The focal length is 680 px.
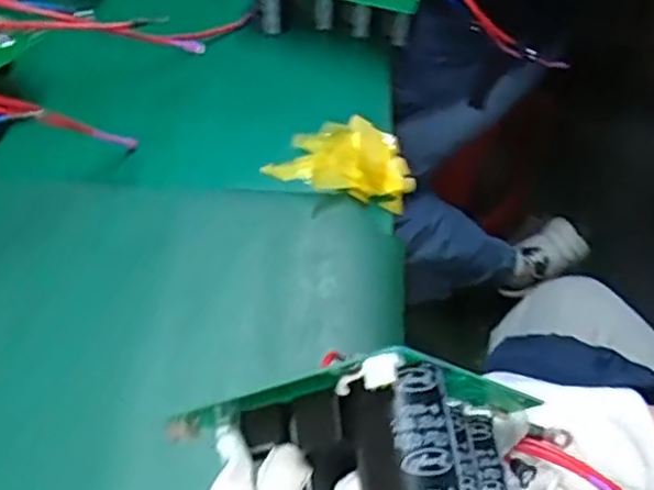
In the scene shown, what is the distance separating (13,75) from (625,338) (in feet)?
1.910

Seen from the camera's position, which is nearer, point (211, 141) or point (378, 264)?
point (378, 264)

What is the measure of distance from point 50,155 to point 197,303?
173 millimetres

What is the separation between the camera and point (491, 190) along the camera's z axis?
1.374 meters

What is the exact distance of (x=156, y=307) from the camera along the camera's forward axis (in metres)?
0.445

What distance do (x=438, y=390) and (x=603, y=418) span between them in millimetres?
183

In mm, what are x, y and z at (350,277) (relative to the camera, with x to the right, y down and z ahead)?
(16, 22, 460)

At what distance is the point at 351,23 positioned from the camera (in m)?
0.605

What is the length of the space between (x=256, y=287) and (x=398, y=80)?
51.3 centimetres

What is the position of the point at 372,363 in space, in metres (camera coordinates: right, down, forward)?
(0.015, 0.039, 0.226)

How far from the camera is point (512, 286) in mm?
1135

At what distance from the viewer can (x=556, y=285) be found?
708 millimetres

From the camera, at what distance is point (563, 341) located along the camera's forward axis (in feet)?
2.156

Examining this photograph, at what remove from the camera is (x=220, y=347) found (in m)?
0.429

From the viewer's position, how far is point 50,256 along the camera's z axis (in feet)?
1.518

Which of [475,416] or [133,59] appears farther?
[133,59]

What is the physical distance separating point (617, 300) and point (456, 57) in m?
0.372

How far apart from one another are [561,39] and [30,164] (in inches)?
38.82

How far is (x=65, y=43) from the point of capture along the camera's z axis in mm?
519

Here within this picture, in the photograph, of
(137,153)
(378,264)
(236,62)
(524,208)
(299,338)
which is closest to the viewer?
(299,338)

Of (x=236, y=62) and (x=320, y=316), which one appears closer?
(x=320, y=316)

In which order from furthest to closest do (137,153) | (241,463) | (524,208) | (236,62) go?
(524,208), (236,62), (137,153), (241,463)

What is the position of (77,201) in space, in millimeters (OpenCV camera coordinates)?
(-176, -31, 486)
